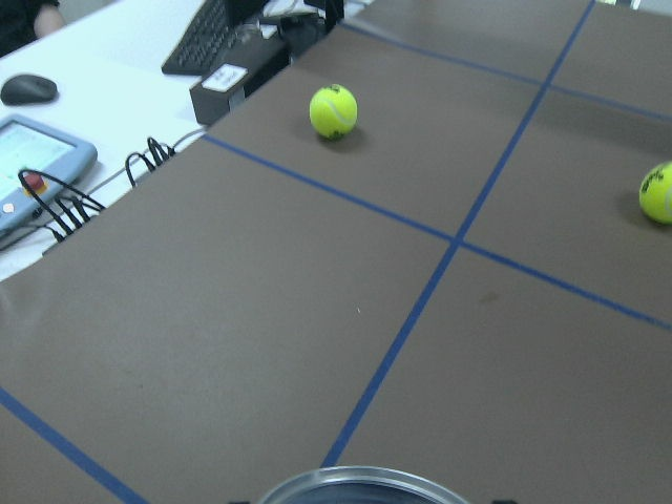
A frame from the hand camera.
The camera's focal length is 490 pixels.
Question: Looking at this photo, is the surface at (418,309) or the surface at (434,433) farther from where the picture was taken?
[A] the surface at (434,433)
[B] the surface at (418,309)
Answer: B

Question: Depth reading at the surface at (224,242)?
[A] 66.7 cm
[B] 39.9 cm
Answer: A

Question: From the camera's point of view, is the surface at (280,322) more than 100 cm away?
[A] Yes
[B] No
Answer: B

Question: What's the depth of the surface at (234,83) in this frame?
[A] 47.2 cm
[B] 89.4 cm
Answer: B

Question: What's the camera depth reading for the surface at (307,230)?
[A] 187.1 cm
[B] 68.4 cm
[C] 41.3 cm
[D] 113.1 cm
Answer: B

